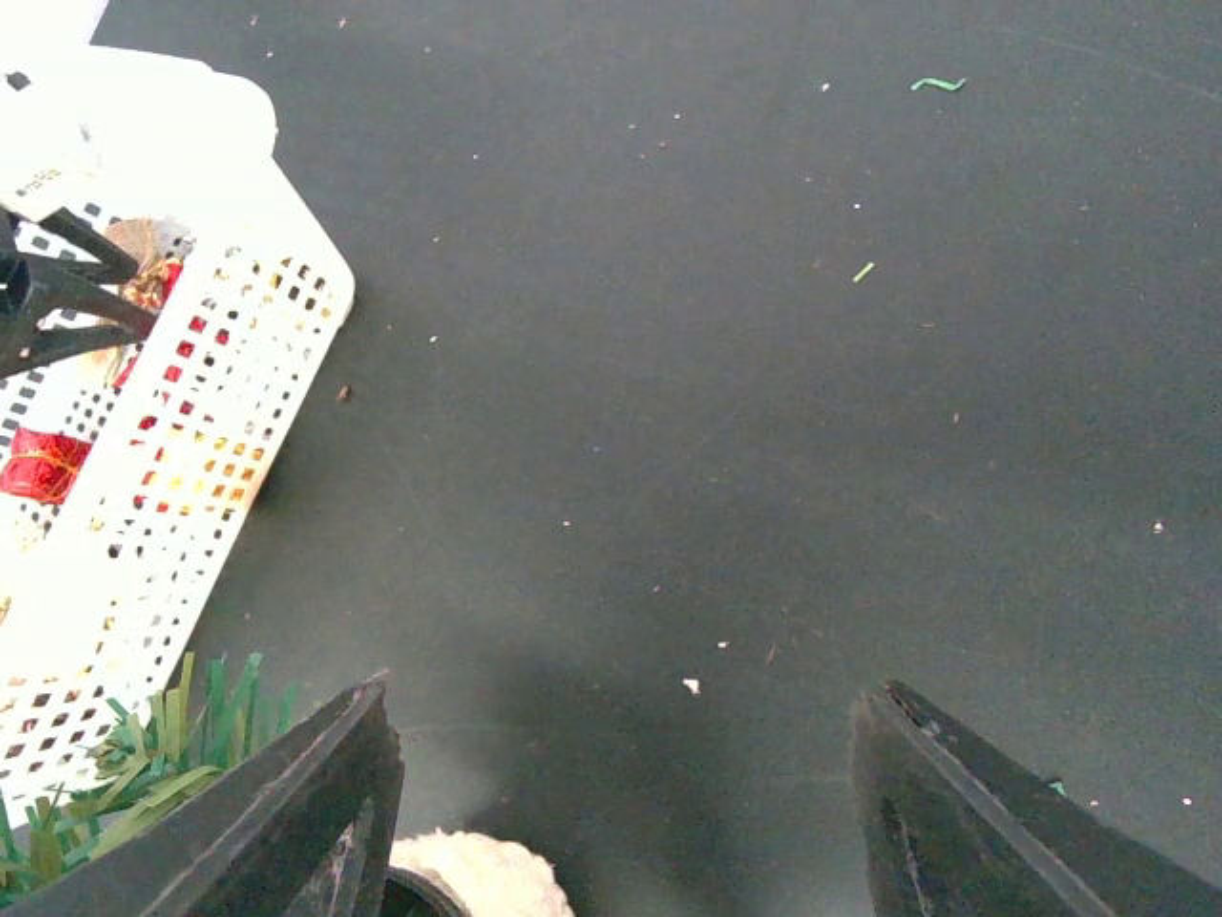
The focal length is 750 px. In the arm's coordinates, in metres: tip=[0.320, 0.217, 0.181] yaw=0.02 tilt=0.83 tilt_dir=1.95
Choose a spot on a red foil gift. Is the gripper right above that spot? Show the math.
Red foil gift: at (44, 463)
Where the gripper would land: (811, 707)
Error right in the image ≈ -0.356 m
Error up in the image ≈ 0.115 m
Image right, in the arm's axes = (cos(yaw), sin(yaw)) = (cos(0.02), sin(0.02)) = (1.000, 0.020)
Image up, in the arm's axes = (-sin(yaw), cos(yaw)) = (-0.020, 1.000)
Move = error right · image right + error up · image up = -0.356 · (1.000, 0.020) + 0.115 · (-0.020, 1.000) = (-0.358, 0.108) m
Target = tip + move = (0.320, 0.217) + (-0.358, 0.108) = (-0.038, 0.325) m
Distance to move = √((-0.358)² + 0.108²) = 0.374 m
Lined up (within 0.02 m)? 0.374 ≥ 0.02, so no
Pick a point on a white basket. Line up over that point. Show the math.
White basket: at (107, 574)
Where the gripper would land: (811, 707)
Error right in the image ≈ -0.247 m
Error up in the image ≈ 0.049 m
Image right, in the arm's axes = (cos(yaw), sin(yaw)) = (cos(0.02), sin(0.02)) = (1.000, 0.020)
Image up, in the arm's axes = (-sin(yaw), cos(yaw)) = (-0.020, 1.000)
Move = error right · image right + error up · image up = -0.247 · (1.000, 0.020) + 0.049 · (-0.020, 1.000) = (-0.248, 0.044) m
Target = tip + move = (0.320, 0.217) + (-0.248, 0.044) = (0.072, 0.261) m
Distance to move = √((-0.248)² + 0.044²) = 0.252 m
Lined up to begin with (within 0.02 m)? 0.252 ≥ 0.02, so no
